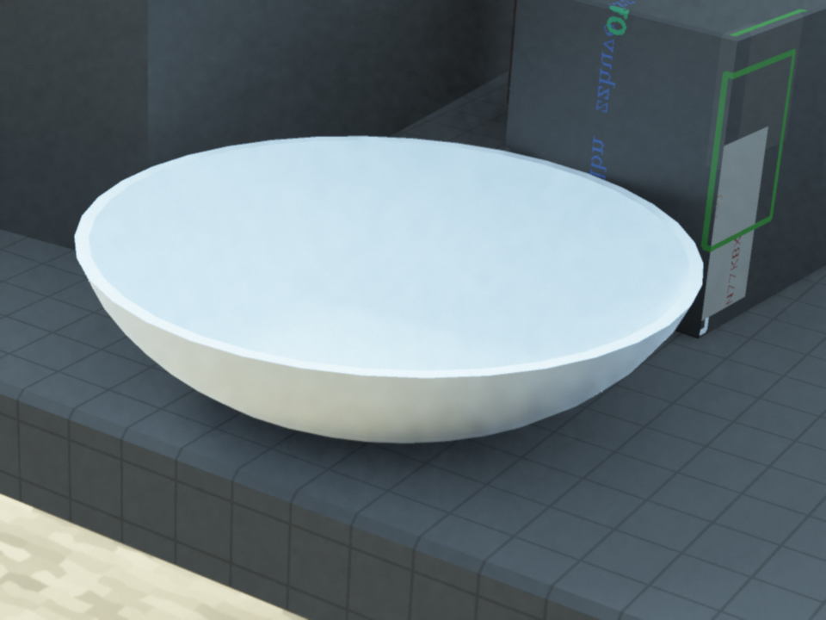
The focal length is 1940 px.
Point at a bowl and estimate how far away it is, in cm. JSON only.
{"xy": [387, 282], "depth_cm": 49.1}
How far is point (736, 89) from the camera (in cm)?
45.8
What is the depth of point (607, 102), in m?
0.479
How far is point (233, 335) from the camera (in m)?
0.461
